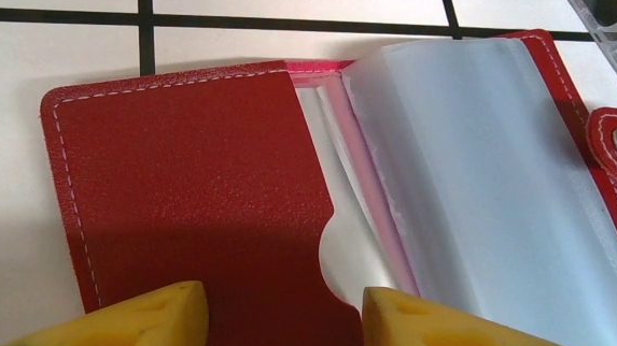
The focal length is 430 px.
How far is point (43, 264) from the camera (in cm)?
9.3
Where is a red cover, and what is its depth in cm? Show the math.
Position in the image: (187, 175)
Endpoints: (77, 278), (326, 221)
Apparent span = √((326 - 77)² + (278 - 221)²) = 255 px
Real span ≈ 5.6 cm
Distance from the camera = focal length × real span / apparent span = 430 × 5.6 / 255 = 9.4 cm
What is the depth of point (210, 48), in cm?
11.8
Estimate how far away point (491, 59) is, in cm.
13.4
